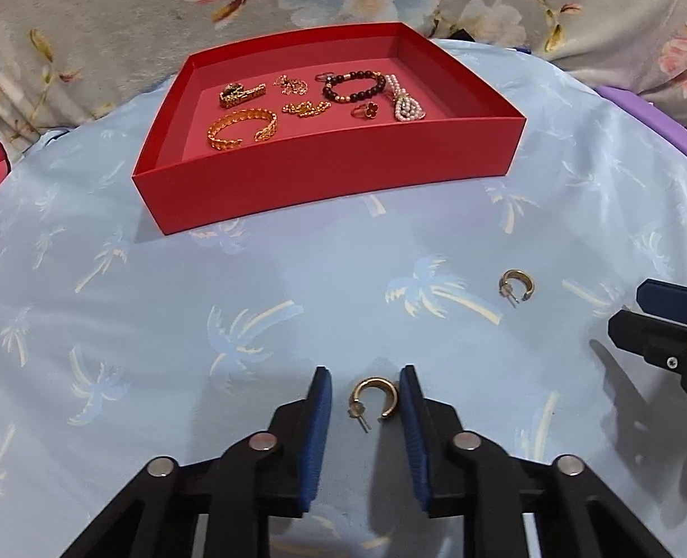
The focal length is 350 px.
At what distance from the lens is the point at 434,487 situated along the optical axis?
63 millimetres

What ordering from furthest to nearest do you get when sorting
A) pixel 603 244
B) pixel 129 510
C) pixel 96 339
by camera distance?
pixel 603 244 > pixel 96 339 > pixel 129 510

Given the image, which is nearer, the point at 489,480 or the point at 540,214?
the point at 489,480

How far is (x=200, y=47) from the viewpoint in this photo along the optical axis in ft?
1.236

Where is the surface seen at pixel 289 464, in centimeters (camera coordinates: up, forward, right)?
(-4.3, 7.2, -1.3)

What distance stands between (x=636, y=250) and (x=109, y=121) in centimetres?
55.0

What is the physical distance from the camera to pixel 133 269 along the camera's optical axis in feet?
0.587

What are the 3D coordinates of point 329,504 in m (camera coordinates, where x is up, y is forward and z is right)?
(-0.076, 0.099, -0.006)

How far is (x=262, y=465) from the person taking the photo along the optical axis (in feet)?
0.229

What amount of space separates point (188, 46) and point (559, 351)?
53.7 centimetres

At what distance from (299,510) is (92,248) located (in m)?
0.226

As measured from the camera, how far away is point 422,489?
0.066m

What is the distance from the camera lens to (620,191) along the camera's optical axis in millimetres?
213

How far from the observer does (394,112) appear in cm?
26.4

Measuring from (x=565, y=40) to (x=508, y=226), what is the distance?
20.09 inches

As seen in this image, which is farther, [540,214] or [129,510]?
[540,214]

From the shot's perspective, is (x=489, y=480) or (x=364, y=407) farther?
(x=364, y=407)

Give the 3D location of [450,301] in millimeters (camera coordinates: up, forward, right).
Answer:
(-10, 153, 49)

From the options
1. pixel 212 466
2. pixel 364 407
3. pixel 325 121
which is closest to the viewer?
pixel 212 466

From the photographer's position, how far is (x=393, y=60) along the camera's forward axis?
34.3cm

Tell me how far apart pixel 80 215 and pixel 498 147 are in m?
0.325

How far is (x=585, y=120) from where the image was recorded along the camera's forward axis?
0.305 m

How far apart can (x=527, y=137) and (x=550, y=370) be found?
9.21 inches
